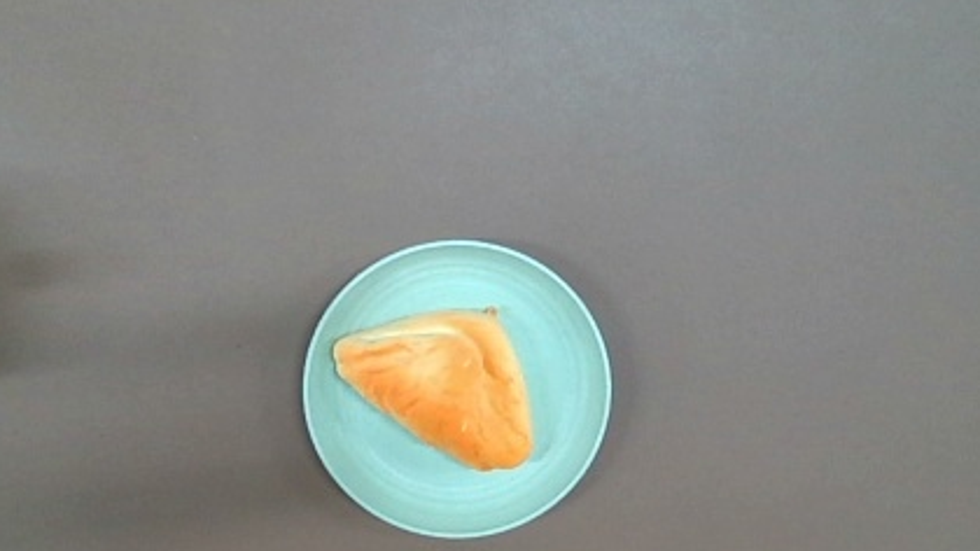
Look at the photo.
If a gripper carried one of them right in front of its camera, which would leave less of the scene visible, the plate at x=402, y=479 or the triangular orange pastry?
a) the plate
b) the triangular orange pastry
a
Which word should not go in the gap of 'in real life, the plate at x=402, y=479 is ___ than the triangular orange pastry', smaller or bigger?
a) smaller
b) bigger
a
